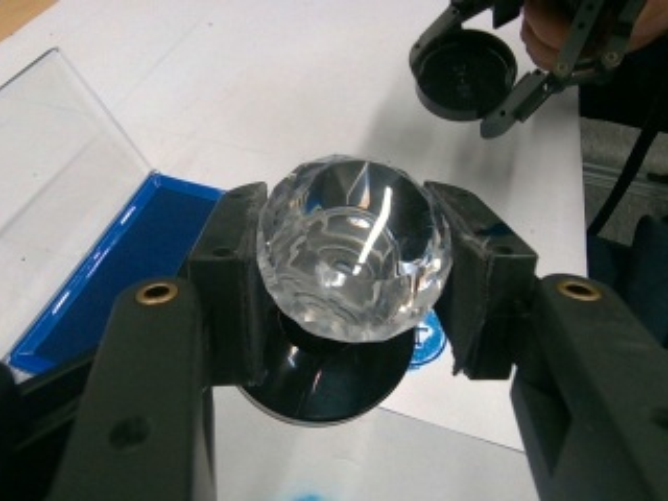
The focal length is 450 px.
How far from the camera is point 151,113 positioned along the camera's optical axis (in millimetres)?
340

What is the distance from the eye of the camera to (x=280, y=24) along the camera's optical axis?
0.428m

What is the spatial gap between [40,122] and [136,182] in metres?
0.081

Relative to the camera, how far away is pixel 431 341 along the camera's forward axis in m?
0.235

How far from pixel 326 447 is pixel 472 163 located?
0.701ft

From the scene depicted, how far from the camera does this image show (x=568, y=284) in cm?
8.0

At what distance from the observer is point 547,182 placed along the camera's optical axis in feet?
1.015

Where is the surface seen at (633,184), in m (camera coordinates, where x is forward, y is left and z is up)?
(1.283, -0.839, 0.184)

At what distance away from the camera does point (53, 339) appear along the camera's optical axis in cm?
21.1

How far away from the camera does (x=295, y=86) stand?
0.367m

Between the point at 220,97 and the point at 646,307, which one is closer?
the point at 646,307

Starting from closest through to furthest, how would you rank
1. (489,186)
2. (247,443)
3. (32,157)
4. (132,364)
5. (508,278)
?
(132,364)
(508,278)
(247,443)
(32,157)
(489,186)

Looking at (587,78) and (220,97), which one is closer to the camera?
(587,78)

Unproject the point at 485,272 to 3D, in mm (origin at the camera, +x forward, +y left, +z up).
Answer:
(82, -27, -4)

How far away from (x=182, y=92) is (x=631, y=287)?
364mm

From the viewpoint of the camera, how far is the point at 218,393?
0.701 ft

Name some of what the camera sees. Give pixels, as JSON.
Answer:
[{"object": "clear-handled stamp", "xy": [353, 251]}]

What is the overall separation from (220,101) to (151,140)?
6.5cm
